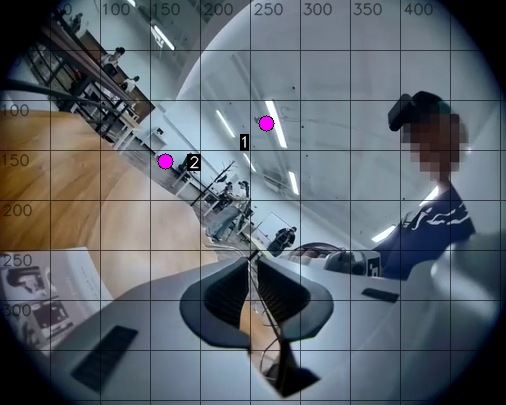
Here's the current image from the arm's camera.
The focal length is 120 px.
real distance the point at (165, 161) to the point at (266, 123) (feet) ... 14.5
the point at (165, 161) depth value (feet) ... 14.5
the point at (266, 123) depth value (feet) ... 11.1
